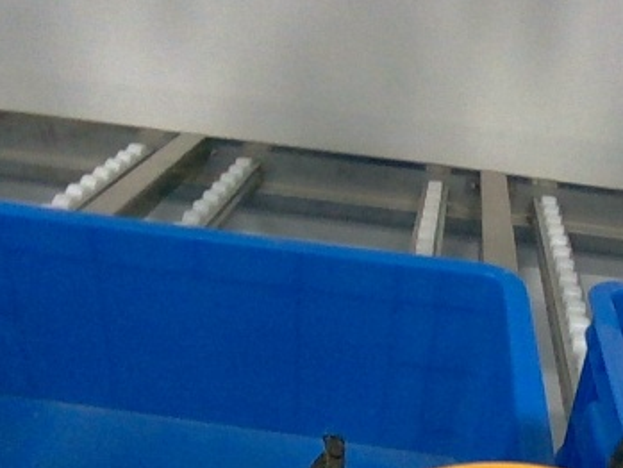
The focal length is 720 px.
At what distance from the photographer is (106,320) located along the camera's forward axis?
0.516m

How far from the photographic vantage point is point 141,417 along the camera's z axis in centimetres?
54.2

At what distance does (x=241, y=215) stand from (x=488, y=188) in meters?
0.358

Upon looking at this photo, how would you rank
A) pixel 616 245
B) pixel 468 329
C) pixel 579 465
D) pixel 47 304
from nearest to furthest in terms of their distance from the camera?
pixel 579 465, pixel 468 329, pixel 47 304, pixel 616 245

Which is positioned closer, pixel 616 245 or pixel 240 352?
pixel 240 352

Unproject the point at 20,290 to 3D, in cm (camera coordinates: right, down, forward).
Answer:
(-19.6, 4.0, 52.0)

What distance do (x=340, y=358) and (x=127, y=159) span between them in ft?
2.233

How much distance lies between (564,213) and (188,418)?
0.695 m

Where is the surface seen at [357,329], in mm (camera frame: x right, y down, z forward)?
(31, 64, 476)

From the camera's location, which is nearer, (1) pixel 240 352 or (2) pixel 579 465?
(2) pixel 579 465

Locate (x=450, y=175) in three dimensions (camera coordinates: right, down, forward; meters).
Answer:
(0.205, -0.084, 1.061)

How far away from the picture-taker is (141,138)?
1.142 meters

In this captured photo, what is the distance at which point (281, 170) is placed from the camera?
1112mm

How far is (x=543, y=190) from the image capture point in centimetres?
103.8

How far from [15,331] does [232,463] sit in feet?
0.592

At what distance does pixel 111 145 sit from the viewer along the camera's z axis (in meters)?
1.154

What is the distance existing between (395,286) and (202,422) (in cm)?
18.7

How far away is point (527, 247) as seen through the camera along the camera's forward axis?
0.963m

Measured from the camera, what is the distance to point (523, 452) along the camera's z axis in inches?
11.96

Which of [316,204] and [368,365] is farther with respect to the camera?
[316,204]

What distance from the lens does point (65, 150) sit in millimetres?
1172

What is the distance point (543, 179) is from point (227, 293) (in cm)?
69.7

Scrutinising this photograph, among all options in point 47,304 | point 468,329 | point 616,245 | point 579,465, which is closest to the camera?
point 579,465
